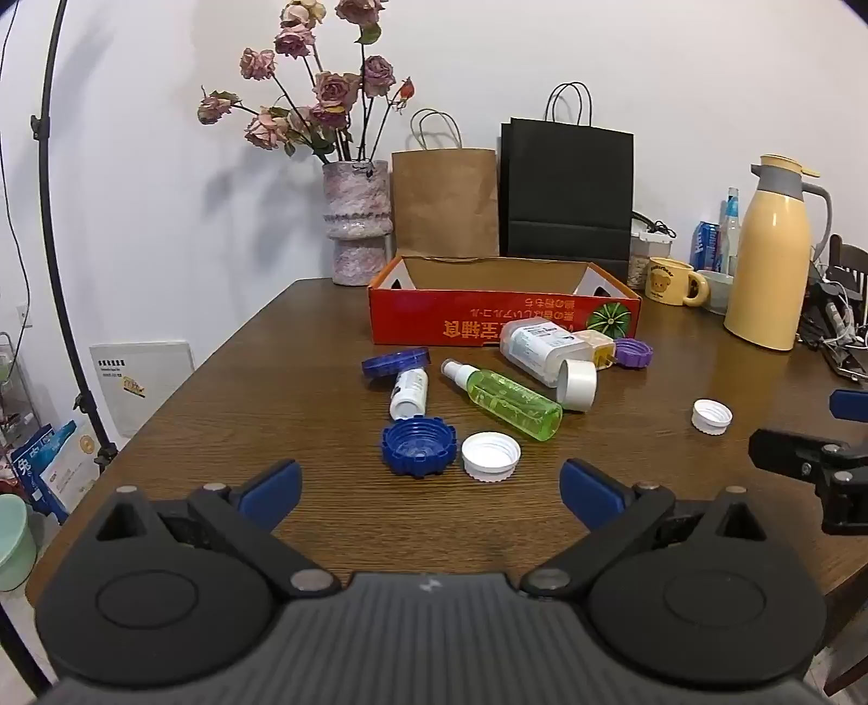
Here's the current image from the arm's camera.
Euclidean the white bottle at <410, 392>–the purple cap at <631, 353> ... 26 centimetres.
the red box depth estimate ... 46 centimetres.
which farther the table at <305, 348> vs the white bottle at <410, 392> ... The table.
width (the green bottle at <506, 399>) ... 3 centimetres.
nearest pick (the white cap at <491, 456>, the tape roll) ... The white cap.
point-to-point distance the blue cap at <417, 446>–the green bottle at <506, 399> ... 8 centimetres.
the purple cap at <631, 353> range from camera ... 41 centimetres.
